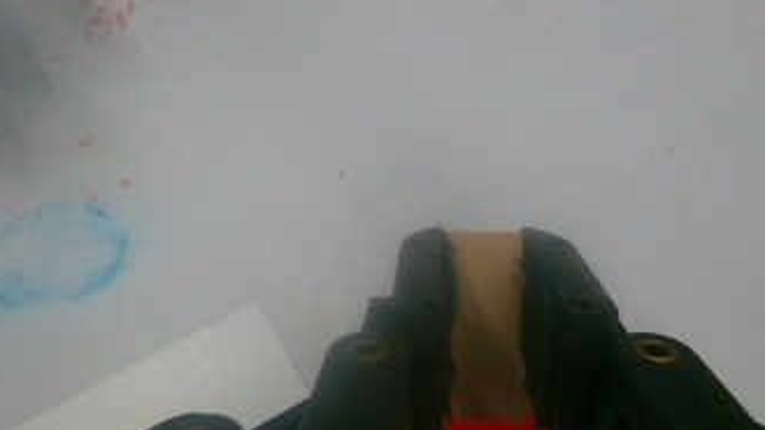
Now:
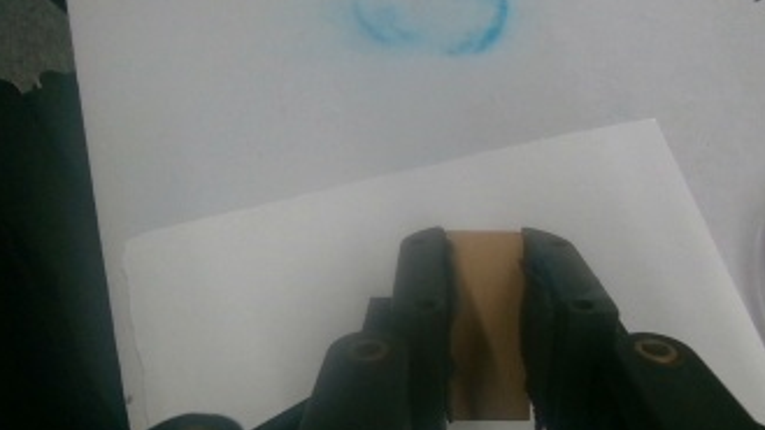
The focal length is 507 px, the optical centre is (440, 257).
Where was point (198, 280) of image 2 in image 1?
out of view
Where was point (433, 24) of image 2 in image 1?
[59, 276]
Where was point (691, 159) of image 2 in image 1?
[291, 329]
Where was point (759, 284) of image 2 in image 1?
hidden
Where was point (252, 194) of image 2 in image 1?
out of view
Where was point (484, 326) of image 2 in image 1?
moved
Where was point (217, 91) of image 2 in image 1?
out of view
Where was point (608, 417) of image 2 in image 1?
on the gripper
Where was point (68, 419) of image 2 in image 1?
out of view
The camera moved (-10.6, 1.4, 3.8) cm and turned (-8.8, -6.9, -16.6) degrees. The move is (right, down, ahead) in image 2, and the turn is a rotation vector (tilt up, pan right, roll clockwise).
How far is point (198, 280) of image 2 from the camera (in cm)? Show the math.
Match in image 1: out of view, so can't triangulate
Estimated depth: about 12.8 cm
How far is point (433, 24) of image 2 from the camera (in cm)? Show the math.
Match in image 1: (59, 276)
Lens distortion: small
Without the rotation = (59, 276) rotated by (8.8, 6.9, 16.6) degrees = (160, 105)
Shift in x = 160 - 433 = -273 px
Pixels from centre = 160 - 440 = -280 px
Depth = (focal length * move right - pixels from centre * move ahead) / shift = (507 * (-10.6) - (-280) * 3.8) / (-273) = (-5374.2 - (-1064)) / (-273) = -4310.2 / (-273) = 15.8 cm
